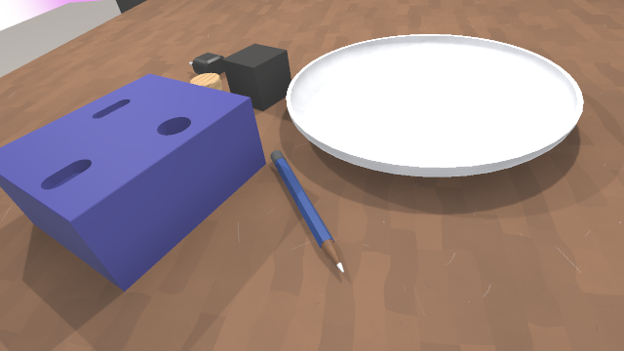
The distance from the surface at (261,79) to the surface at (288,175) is 0.137 m.
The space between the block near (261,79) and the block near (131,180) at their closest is 0.072 m.
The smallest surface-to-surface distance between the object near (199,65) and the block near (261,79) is 0.074 m.
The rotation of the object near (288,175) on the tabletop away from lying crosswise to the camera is 68 deg.
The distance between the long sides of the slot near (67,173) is 0.017 m.
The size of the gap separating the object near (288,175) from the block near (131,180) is 0.005 m.
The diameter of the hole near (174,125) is 0.024 m.
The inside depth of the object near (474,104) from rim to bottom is 0.023 m.
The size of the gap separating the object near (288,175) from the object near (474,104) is 0.024 m.
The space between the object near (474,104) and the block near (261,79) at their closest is 0.014 m.
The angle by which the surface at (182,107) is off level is 0 deg.
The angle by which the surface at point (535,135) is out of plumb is 69 deg.
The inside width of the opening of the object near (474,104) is 0.253 m.
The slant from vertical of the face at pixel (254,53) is 90 deg.
